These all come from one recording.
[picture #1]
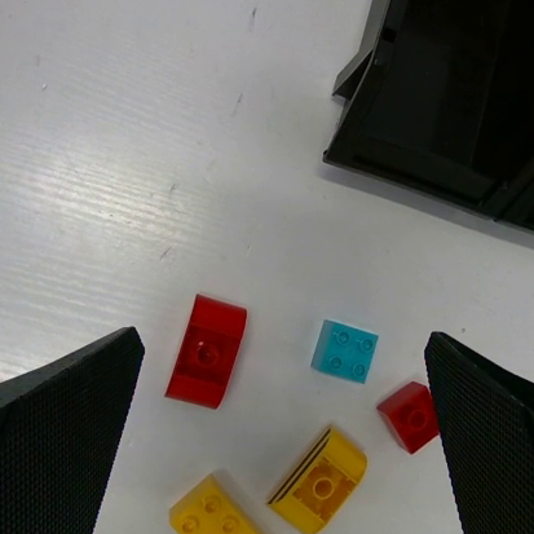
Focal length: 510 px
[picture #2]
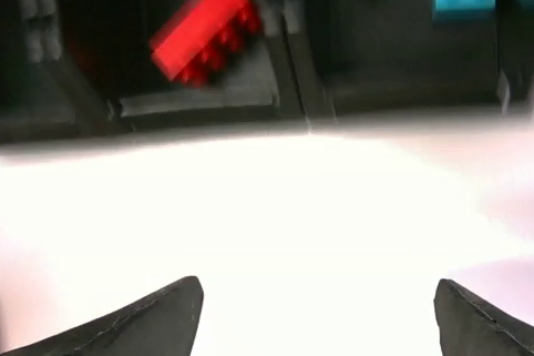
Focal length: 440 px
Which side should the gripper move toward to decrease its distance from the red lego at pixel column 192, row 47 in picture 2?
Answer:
left
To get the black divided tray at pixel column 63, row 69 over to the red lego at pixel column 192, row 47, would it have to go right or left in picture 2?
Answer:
right
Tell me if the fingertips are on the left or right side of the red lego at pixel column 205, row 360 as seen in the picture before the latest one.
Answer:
right
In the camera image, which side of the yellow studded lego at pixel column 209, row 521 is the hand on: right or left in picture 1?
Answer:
right
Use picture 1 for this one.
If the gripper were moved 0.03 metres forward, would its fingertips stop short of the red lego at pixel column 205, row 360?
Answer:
yes
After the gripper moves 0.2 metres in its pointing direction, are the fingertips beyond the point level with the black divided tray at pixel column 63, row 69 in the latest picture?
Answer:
yes
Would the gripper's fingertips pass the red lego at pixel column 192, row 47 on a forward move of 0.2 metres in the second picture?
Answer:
yes
